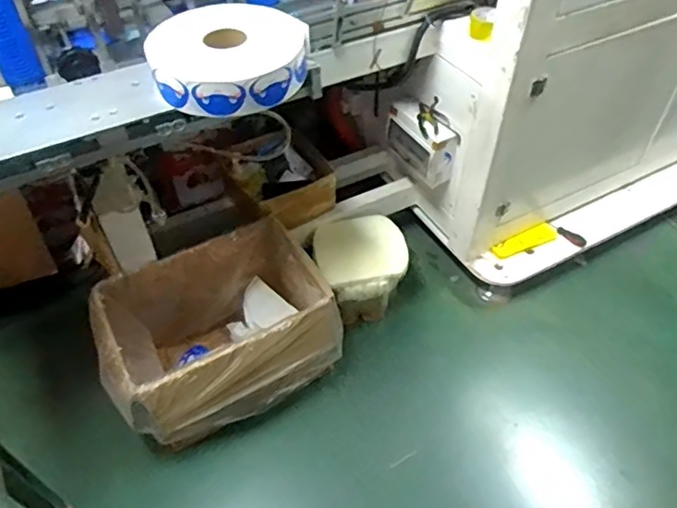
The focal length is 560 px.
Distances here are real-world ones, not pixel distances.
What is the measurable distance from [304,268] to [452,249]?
603mm

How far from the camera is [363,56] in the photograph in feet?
4.62

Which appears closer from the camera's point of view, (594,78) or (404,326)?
(594,78)

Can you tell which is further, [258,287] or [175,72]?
[258,287]

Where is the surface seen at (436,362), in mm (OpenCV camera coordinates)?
(297, 329, 1683)

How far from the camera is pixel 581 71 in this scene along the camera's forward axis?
1.49 metres

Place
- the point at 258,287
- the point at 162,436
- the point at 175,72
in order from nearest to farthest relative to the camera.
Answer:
the point at 175,72 → the point at 162,436 → the point at 258,287

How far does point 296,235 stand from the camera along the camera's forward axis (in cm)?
173.3

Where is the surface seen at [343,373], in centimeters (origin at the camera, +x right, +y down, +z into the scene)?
(1.4, 35.4, 164.6)

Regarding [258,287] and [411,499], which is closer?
[411,499]

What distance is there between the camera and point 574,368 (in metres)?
1.69

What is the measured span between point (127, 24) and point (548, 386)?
57.29 inches

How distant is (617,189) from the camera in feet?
6.43

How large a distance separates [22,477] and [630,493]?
54.76 inches

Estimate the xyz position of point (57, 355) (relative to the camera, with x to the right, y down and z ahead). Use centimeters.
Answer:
(-89.5, 32.2, 177.0)

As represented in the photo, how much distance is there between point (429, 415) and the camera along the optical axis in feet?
5.14

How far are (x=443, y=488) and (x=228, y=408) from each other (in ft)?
1.94

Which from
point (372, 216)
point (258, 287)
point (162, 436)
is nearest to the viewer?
point (162, 436)

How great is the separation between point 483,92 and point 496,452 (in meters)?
0.95

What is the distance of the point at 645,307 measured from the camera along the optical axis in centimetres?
182.8

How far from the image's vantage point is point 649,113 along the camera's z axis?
175.4cm

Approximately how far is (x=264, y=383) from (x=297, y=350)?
119mm

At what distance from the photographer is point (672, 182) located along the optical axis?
1997 mm
